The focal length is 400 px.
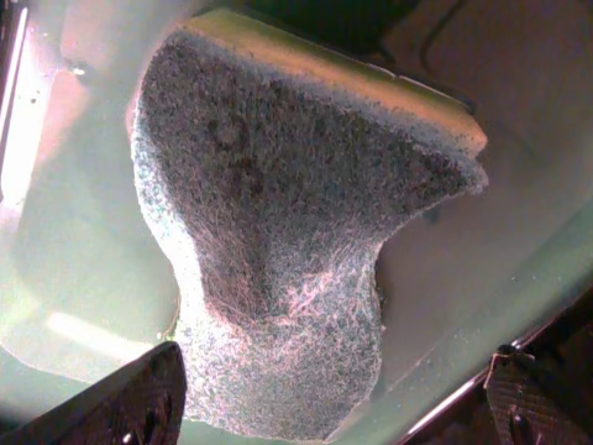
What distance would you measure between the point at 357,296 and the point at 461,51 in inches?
2.59

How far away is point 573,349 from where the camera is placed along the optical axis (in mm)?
119

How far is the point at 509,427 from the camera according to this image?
81 millimetres

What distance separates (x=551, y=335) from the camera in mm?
128

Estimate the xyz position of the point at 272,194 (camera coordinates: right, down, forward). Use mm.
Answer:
(-5, -5, 81)

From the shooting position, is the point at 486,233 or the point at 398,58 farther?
the point at 486,233

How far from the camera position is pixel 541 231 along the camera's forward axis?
115 mm

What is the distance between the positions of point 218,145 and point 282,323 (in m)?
0.048

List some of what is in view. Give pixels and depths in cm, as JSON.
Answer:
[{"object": "sponge", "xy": [273, 223], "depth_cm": 8.4}]

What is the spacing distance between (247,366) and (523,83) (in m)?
0.104

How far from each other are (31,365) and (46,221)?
7.1cm

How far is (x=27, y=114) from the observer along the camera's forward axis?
0.343 ft

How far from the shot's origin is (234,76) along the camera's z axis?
0.230 feet

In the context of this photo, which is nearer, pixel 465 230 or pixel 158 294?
pixel 465 230

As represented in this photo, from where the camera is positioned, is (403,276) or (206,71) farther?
(403,276)

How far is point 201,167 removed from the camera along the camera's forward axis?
8.2cm

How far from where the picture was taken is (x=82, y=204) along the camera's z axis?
0.392ft

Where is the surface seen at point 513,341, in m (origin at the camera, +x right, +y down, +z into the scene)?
(0.080, 0.044, 0.139)
